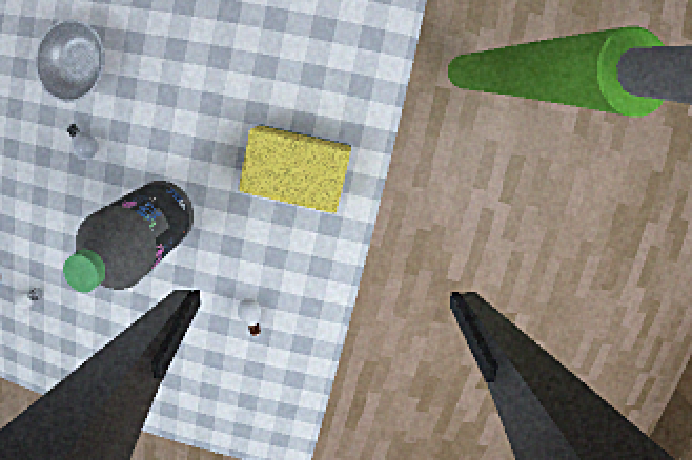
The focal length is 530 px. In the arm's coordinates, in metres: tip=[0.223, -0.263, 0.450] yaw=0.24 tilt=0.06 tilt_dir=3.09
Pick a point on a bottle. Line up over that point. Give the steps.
Bottle: at (129, 238)
Going straight down, the gripper lands at: (349, 143)
Error right in the picture ≈ -0.167 m
Error up in the picture ≈ -0.059 m
Picture right, in the arm's axes = (cos(yaw), sin(yaw)) = (cos(0.24), sin(0.24)) = (0.971, 0.238)
Picture up, in the arm's axes = (-sin(yaw), cos(yaw)) = (-0.238, 0.971)
Move = error right · picture right + error up · picture up = -0.167 · (0.971, 0.238) + (-0.059) · (-0.238, 0.971) = (-0.148, -0.097) m
Target = tip + move = (0.223, -0.263) + (-0.148, -0.097) = (0.075, -0.360) m
Length of the move = √((-0.148)² + (-0.097)²) = 0.177 m
Already lined up (within 0.02 m)? 0.177 ≥ 0.02, so no
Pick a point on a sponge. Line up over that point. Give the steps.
Sponge: at (295, 169)
Going straight down, the gripper lands at: (349, 143)
Error right in the picture ≈ -0.047 m
Error up in the picture ≈ -0.019 m
Picture right, in the arm's axes = (cos(yaw), sin(yaw)) = (cos(0.24), sin(0.24)) = (0.971, 0.238)
Picture up, in the arm's axes = (-sin(yaw), cos(yaw)) = (-0.238, 0.971)
Move = error right · picture right + error up · picture up = -0.047 · (0.971, 0.238) + (-0.019) · (-0.238, 0.971) = (-0.041, -0.030) m
Target = tip + move = (0.223, -0.263) + (-0.041, -0.030) = (0.182, -0.293) m
Length of the move = √((-0.041)² + (-0.030)²) = 0.051 m
Already lined up (within 0.02 m)? 0.051 ≥ 0.02, so no
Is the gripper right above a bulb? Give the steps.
Bulb: at (251, 316)
Going straight down, the gripper lands at: (349, 143)
Error right in the picture ≈ -0.094 m
Error up in the picture ≈ -0.173 m
Picture right, in the arm's axes = (cos(yaw), sin(yaw)) = (cos(0.24), sin(0.24)) = (0.971, 0.238)
Picture up, in the arm's axes = (-sin(yaw), cos(yaw)) = (-0.238, 0.971)
Move = error right · picture right + error up · picture up = -0.094 · (0.971, 0.238) + (-0.173) · (-0.238, 0.971) = (-0.050, -0.190) m
Target = tip + move = (0.223, -0.263) + (-0.050, -0.190) = (0.173, -0.453) m
Length of the move = √((-0.050)² + (-0.190)²) = 0.196 m
Lined up (within 0.02 m)? 0.196 ≥ 0.02, so no
